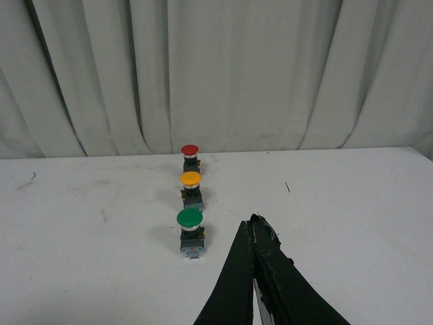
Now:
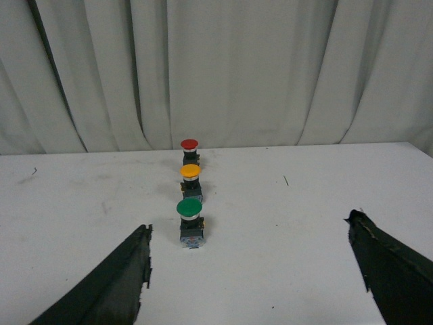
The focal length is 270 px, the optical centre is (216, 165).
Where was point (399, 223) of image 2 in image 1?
[402, 232]
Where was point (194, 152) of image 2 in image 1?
[195, 158]
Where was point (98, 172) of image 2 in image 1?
[98, 177]
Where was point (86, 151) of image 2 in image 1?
[86, 155]
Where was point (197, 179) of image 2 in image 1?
[197, 187]
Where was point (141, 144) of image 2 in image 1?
[141, 148]
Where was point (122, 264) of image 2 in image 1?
on the gripper
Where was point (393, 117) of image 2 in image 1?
[396, 122]
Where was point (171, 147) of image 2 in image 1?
[171, 151]
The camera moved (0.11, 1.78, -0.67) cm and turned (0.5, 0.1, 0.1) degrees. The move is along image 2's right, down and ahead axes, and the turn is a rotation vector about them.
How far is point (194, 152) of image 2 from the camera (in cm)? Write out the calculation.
In image 1: (195, 158)
Lens distortion: small
With the camera's turn undone = (195, 158) rotated by (-0.5, -0.1, -0.1) degrees = (195, 160)
Shift in y = 160 - 152 = 8 px, too small to triangulate
Depth ~ 58.1 cm
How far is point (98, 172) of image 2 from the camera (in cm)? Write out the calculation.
In image 1: (98, 177)
Lens distortion: small
With the camera's turn undone = (98, 177) rotated by (-0.5, -0.1, -0.1) degrees = (97, 180)
Shift in y = 180 - 172 = 8 px, too small to triangulate
Depth ~ 62.4 cm
